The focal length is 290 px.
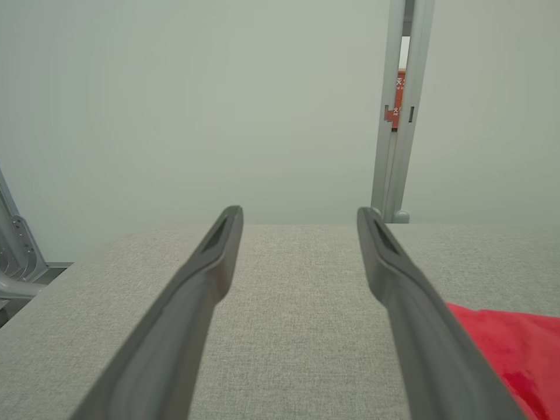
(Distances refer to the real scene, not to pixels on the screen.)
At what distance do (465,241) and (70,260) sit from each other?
1022 mm

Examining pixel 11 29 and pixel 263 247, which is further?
pixel 11 29

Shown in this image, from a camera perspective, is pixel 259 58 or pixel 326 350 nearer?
pixel 326 350

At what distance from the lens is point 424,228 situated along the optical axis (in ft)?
1.373

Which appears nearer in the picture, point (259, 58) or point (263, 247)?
point (263, 247)

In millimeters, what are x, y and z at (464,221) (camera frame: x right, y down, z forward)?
(484, 29, 724)

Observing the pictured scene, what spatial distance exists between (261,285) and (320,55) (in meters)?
0.500

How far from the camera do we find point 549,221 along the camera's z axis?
70.5 centimetres

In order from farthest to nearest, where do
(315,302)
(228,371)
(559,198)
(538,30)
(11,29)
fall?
1. (559,198)
2. (11,29)
3. (538,30)
4. (315,302)
5. (228,371)

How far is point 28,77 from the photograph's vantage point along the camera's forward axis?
2.091 ft

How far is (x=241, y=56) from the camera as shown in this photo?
0.594 m

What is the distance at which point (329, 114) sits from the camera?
63.8 centimetres

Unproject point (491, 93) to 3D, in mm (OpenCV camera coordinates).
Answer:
(457, -252, 579)

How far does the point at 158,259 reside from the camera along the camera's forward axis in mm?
378

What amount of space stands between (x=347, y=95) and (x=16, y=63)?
2.457ft

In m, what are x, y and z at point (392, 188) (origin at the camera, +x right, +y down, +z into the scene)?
(0.285, -0.056, 0.705)

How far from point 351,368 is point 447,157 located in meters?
0.601

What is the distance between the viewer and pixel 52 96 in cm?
65.5

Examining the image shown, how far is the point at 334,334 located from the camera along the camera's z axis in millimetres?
252

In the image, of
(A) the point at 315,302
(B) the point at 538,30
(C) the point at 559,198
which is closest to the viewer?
(A) the point at 315,302

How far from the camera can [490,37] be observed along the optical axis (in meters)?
0.531

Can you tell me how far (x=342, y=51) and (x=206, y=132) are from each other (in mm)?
349

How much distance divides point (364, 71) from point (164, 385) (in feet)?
2.170
